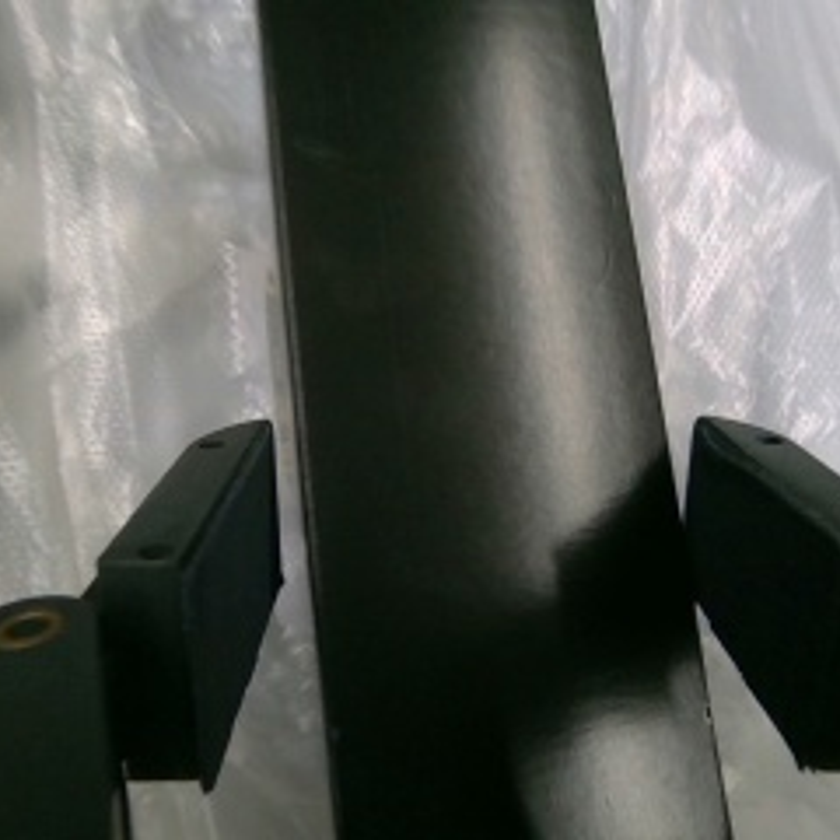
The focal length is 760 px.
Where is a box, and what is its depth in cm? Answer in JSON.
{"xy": [474, 435], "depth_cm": 8.1}
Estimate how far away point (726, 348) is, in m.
0.144
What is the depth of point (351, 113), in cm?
9.2
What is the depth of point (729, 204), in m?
0.144
